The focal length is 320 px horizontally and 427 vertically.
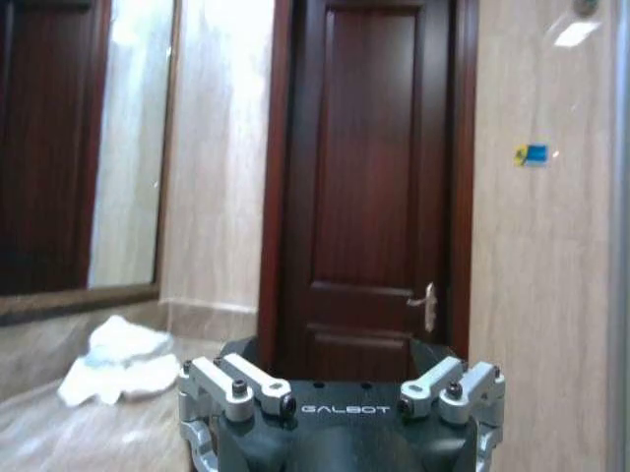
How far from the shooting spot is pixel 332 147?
1.453 metres

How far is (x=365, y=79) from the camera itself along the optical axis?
1.462 meters

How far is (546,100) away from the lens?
1.296 m

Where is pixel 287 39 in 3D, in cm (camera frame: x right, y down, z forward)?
(-13.6, -63.9, 138.6)

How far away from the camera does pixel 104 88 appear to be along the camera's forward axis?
1427 mm

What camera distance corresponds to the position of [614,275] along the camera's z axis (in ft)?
3.975

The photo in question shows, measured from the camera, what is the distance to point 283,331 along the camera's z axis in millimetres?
1417

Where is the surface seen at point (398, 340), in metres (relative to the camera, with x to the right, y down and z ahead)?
(0.338, 0.331, 1.382)

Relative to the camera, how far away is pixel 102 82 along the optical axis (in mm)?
1427

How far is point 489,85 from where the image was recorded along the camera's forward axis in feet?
4.341

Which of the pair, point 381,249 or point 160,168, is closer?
point 160,168

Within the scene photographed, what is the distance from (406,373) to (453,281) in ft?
1.177

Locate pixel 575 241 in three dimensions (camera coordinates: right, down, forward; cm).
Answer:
(99.7, 1.2, 125.0)

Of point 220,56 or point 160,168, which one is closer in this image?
point 160,168

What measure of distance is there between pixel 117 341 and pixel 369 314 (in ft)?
3.050

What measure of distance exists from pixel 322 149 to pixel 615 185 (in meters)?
1.156

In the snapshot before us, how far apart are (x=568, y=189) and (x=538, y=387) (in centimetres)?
59.3

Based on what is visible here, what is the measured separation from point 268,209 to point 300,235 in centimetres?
18.5

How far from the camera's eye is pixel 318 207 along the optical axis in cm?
143.9

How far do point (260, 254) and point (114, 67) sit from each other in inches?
36.08
